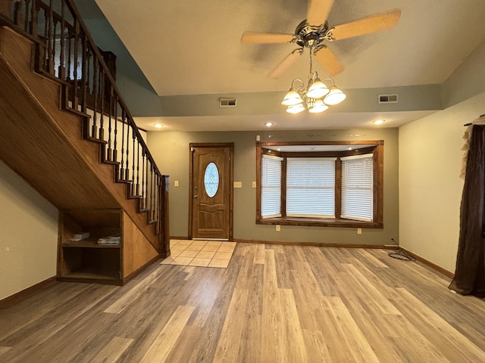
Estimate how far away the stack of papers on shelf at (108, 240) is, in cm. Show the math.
Edges: (97, 240), (120, 240)
True size ≈ 29.1 cm
Size in the image = 120 - 97 = 23 px
Focal length ≈ 210 px
Depth = focal length · true size / size in the image = 210 · 29.1 / 23 = 265.7 cm
